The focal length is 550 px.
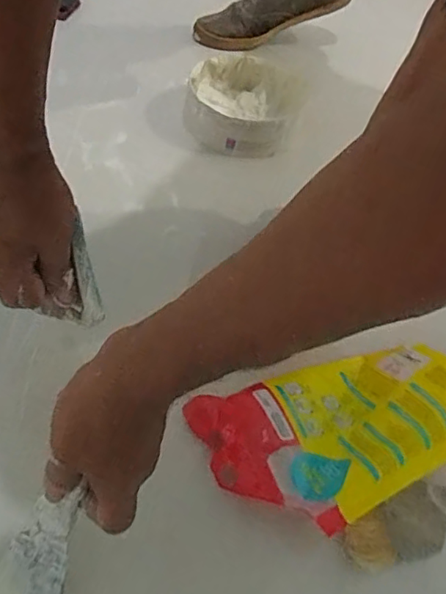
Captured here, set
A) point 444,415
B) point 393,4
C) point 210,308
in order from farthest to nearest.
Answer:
point 393,4
point 444,415
point 210,308

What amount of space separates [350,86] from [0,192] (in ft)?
2.82

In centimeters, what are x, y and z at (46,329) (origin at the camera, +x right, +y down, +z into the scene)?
(-18.9, 3.4, 58.2)

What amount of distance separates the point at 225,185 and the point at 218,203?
0.04m

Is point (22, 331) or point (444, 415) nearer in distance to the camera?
point (444, 415)

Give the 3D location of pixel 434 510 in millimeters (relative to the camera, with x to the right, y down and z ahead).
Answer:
(185, 187, 534)

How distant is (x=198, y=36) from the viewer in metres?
0.99

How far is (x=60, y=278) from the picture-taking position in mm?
459

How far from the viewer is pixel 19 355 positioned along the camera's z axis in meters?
0.56

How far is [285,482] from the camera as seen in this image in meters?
0.50

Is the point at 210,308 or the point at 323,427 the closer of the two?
the point at 210,308

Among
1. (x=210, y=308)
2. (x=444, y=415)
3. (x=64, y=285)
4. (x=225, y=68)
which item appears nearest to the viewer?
(x=210, y=308)

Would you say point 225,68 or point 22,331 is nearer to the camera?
point 22,331

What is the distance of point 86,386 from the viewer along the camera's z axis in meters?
0.33

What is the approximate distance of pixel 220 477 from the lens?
20.11 inches

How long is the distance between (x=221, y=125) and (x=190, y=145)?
0.06 metres

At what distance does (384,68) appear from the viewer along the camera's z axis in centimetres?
107.2

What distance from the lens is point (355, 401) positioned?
0.57 m

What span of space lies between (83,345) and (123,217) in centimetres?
19.0

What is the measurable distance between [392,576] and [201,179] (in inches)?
19.64

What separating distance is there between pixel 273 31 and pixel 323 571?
859 millimetres

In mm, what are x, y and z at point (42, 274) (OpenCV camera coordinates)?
(-150, -19, 448)

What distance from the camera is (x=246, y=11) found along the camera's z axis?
973 mm
